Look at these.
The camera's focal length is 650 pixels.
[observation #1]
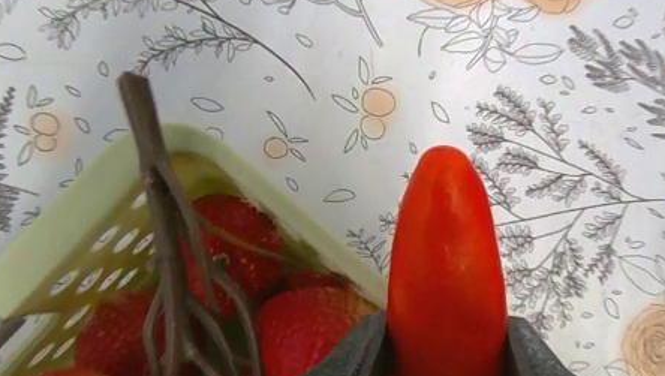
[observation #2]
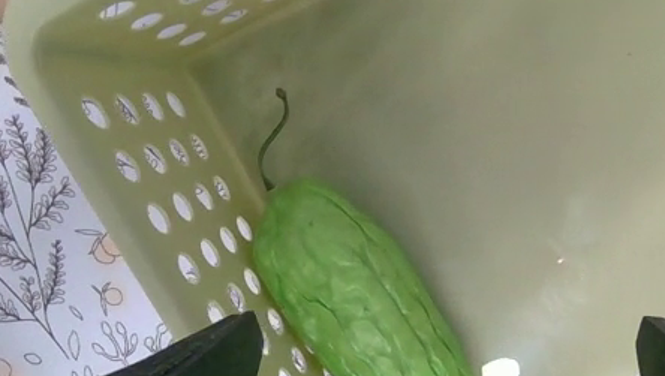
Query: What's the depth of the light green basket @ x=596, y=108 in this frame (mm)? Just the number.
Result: 218
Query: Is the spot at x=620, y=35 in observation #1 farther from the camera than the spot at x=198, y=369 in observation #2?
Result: Yes.
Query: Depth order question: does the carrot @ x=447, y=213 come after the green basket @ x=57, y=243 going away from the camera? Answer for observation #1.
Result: No.
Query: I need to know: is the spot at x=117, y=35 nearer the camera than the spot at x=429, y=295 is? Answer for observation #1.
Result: No.
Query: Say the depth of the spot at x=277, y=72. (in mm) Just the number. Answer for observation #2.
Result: 233
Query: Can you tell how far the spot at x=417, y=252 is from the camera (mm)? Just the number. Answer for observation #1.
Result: 120
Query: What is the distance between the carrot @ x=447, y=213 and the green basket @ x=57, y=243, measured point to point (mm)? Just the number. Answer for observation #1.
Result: 97
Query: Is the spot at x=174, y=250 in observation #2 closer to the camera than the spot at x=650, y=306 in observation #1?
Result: Yes.
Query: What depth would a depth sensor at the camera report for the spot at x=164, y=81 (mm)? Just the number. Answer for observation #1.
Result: 252
